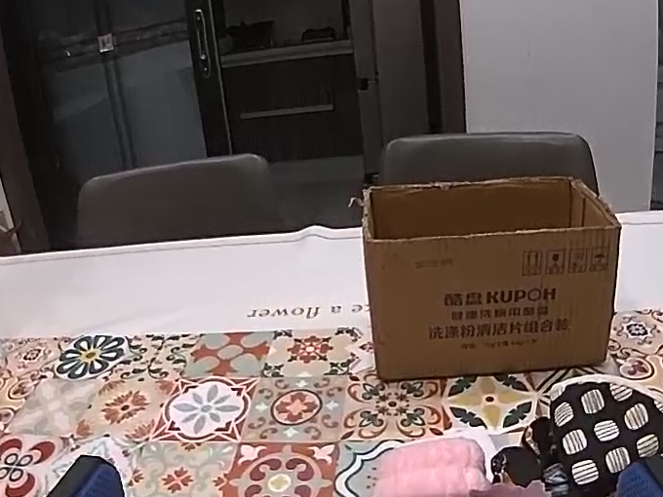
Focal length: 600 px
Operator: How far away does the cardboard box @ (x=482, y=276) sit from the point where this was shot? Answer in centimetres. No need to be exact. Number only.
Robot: 52
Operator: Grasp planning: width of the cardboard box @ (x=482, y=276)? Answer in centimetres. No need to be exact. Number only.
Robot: 23
